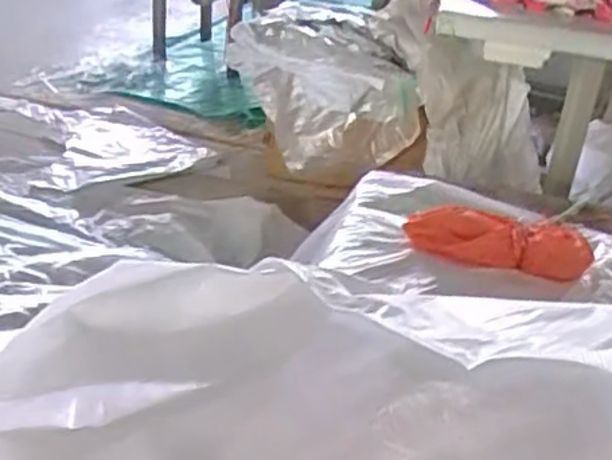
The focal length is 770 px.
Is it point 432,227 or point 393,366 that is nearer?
point 393,366

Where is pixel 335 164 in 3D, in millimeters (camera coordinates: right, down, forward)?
(76, -167, 1949)

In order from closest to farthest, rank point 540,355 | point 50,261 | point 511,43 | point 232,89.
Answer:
point 540,355
point 511,43
point 50,261
point 232,89

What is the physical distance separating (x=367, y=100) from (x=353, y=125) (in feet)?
0.237

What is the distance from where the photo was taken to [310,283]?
2.256ft

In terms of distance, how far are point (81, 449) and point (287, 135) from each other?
1348 millimetres

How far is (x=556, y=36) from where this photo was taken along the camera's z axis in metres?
1.262

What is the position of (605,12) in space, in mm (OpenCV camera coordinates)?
(504, -364, 1252)

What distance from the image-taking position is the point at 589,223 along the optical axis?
3.989 feet

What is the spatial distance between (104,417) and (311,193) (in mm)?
1409

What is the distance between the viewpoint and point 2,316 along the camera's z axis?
1.549m

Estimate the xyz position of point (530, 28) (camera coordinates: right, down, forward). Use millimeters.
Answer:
(378, -338, 1260)

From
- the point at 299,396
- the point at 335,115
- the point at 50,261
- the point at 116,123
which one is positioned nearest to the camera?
the point at 299,396

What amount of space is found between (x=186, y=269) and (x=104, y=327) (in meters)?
0.104

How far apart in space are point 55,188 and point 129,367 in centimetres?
135.1

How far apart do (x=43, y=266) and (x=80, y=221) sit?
0.700ft

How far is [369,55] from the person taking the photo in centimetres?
185.0

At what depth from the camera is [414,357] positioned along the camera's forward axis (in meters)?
0.565

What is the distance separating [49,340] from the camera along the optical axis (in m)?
0.826

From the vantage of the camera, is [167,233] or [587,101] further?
[167,233]

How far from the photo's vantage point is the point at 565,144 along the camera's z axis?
145.4 centimetres

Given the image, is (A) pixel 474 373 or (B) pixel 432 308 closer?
(A) pixel 474 373

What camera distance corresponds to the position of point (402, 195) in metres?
1.235
